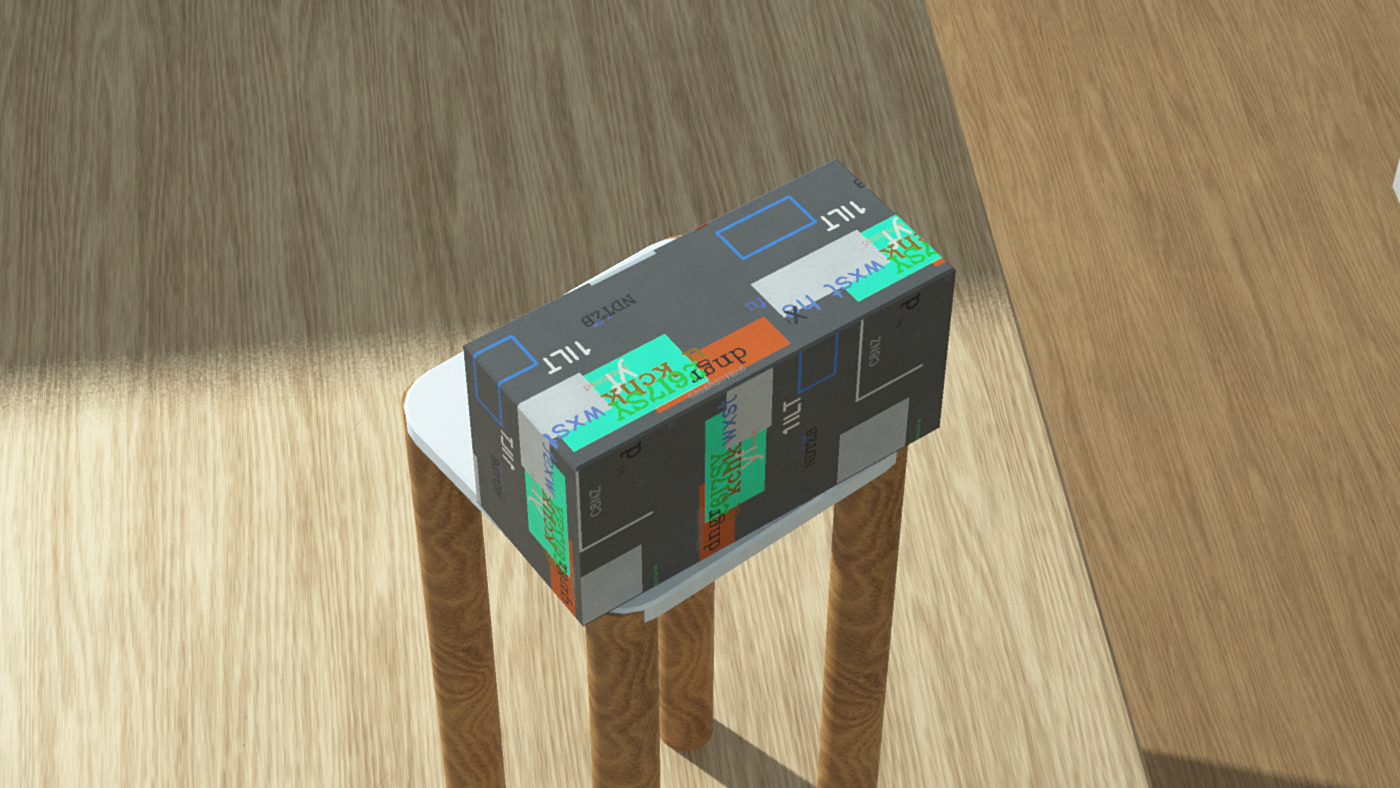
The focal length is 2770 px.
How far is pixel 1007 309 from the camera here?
1195 millimetres

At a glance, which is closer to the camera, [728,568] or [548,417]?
[548,417]

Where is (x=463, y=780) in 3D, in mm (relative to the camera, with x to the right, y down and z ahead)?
(-81, 133, 952)

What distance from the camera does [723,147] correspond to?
1.26 m

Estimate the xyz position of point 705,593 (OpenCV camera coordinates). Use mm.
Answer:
(2, 70, 975)

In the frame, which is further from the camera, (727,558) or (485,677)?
(485,677)

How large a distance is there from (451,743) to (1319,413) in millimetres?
1508

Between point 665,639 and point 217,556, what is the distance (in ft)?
0.69

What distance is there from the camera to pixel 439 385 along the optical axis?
2.701 ft

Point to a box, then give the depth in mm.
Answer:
[708,387], 732 mm

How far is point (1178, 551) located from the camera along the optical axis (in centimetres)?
221.8

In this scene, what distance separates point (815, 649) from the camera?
42.31 inches

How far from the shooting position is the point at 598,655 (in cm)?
78.5

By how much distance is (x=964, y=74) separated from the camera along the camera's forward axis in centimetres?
259.6

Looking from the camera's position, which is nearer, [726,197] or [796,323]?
[796,323]

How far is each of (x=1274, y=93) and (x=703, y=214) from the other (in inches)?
57.57

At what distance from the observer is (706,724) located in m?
1.04

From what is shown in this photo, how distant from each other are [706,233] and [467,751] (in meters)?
0.25
